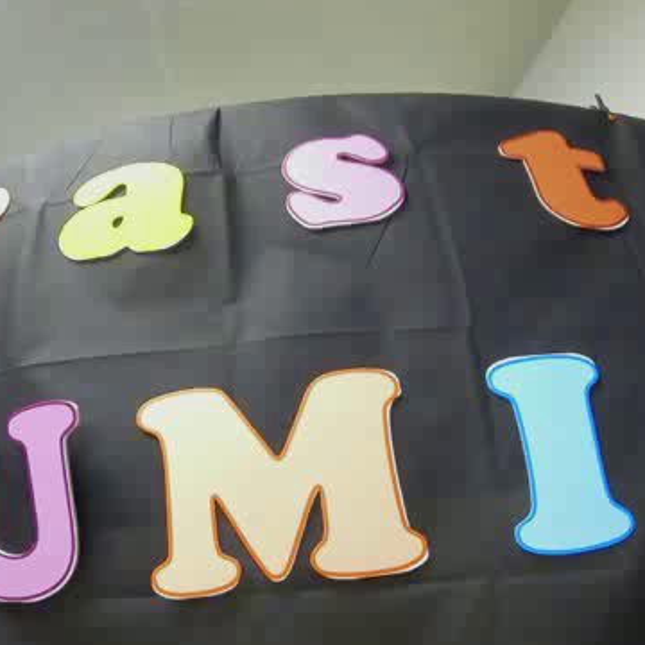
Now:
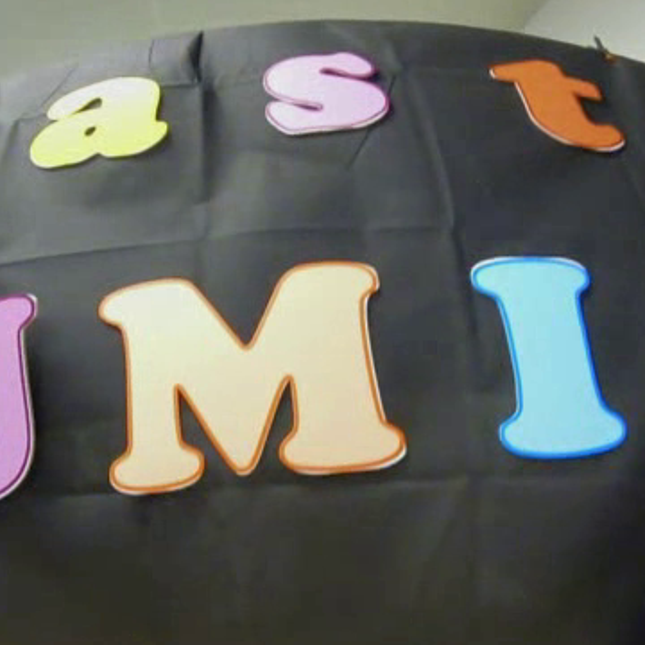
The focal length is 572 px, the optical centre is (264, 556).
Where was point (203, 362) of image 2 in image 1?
[237, 473]
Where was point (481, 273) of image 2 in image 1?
[495, 373]
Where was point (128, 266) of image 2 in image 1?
[162, 371]
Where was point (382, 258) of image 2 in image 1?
[403, 362]
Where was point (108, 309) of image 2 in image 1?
[145, 417]
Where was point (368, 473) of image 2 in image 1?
[394, 577]
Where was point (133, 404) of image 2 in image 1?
[172, 513]
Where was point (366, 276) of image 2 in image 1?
[388, 383]
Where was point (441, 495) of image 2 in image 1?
[462, 594]
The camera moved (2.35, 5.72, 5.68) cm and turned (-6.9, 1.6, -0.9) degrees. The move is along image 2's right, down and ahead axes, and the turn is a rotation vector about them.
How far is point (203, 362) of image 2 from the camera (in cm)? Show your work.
In image 1: (237, 473)
Lens distortion: too large to triangulate
Estimated depth: about 70.6 cm
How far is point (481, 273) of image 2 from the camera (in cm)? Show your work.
In image 1: (495, 373)
Lens distortion: too large to triangulate
Estimated depth: about 64.2 cm
